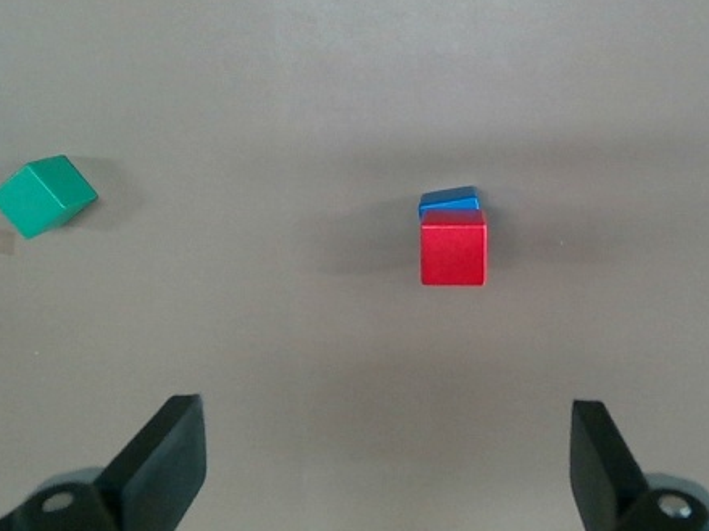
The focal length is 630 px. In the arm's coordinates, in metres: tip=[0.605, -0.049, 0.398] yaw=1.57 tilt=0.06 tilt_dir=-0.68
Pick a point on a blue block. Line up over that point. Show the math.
Blue block: pixel (464, 198)
Going straight down, the gripper lands at: (436, 178)
Offset right in the picture: about 0.025 m
Offset up in the picture: about -0.011 m
Picture right, in the arm's axes = (cos(yaw), sin(yaw)) = (cos(1.57), sin(1.57)) = (0.001, 1.000)
Picture up, in the arm's axes = (-sin(yaw), cos(yaw)) = (-1.000, 0.001)
Move = offset right * picture right + offset up * picture up = 0.025 * (0.001, 1.000) + (-0.011) * (-1.000, 0.001) = (0.011, 0.025) m
New position = tip + move = (0.605, -0.049) + (0.011, 0.025) = (0.616, -0.024) m
Distance to move = sqrt(0.011^2 + 0.025^2) = 0.027 m
Lined up before moving (within 0.02 m)? 0.027 >= 0.02, so no
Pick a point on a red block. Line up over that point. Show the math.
Red block: pixel (453, 235)
Going straight down, the gripper lands at: (436, 178)
Offset right in the picture: about 0.016 m
Offset up in the picture: about -0.028 m
Picture right, in the arm's axes = (cos(yaw), sin(yaw)) = (cos(1.57), sin(1.57)) = (0.001, 1.000)
Picture up, in the arm's axes = (-sin(yaw), cos(yaw)) = (-1.000, 0.001)
Move = offset right * picture right + offset up * picture up = 0.016 * (0.001, 1.000) + (-0.028) * (-1.000, 0.001) = (0.028, 0.016) m
New position = tip + move = (0.605, -0.049) + (0.028, 0.016) = (0.633, -0.033) m
Distance to move = sqrt(0.028^2 + 0.016^2) = 0.032 m
Lined up before moving (within 0.02 m)? 0.032 >= 0.02, so no
